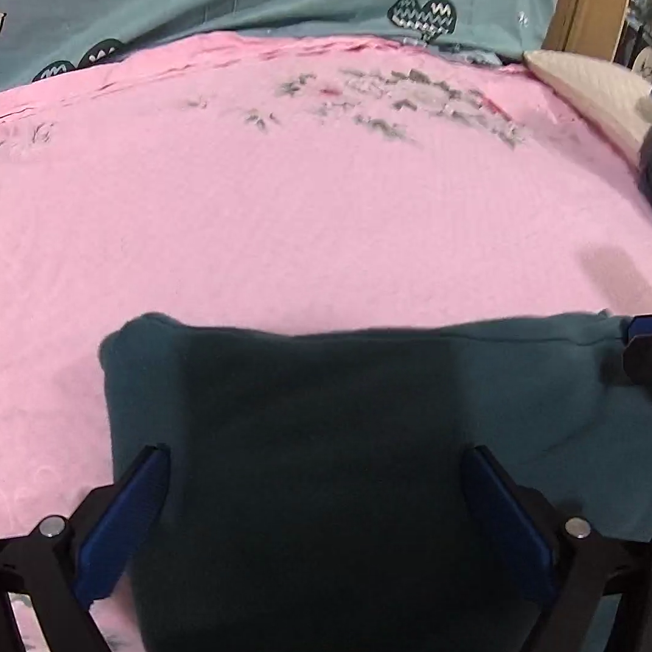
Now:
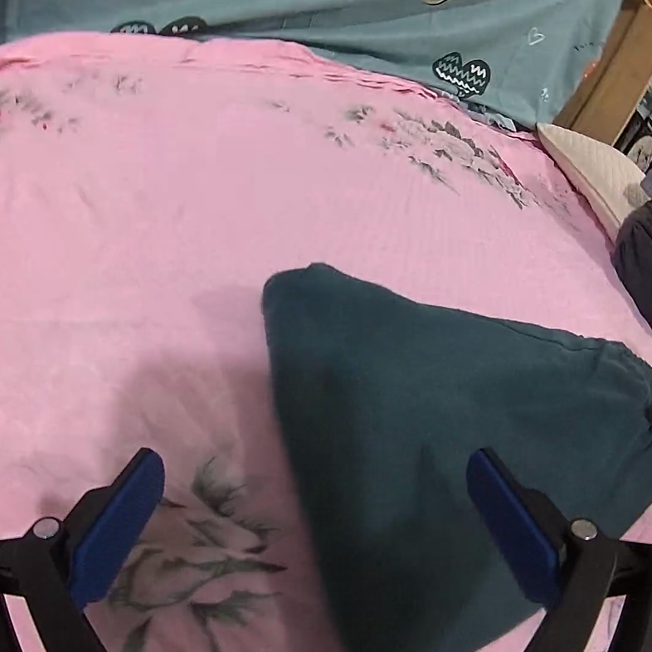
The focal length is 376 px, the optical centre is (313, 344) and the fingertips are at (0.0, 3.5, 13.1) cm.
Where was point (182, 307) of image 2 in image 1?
[45, 390]
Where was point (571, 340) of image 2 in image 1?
[583, 326]
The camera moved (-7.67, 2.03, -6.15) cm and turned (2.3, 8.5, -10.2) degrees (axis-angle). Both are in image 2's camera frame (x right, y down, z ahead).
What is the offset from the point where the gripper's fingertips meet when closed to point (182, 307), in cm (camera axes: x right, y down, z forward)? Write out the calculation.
Match in image 1: (45, 390)
Lens distortion: too large to triangulate
Depth ≈ 17.9 cm
Right of the camera ≈ -6.5 cm
Down from the camera ≈ -1.8 cm
Offset = (right, down, depth) - fingertips = (-6.5, -1.8, 17.9) - (0.0, 3.5, 13.1) = (-6.5, -5.3, 4.8) cm
Between the fingers? no
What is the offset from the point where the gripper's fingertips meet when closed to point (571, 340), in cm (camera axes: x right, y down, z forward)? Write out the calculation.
Match in image 1: (583, 326)
Lens distortion: too large to triangulate
Depth ≈ 20.7 cm
Right of the camera ≈ 17.2 cm
Down from the camera ≈ -0.3 cm
Offset = (right, down, depth) - fingertips = (17.2, -0.3, 20.7) - (0.0, 3.5, 13.1) = (17.2, -3.8, 7.6) cm
Between the fingers? no
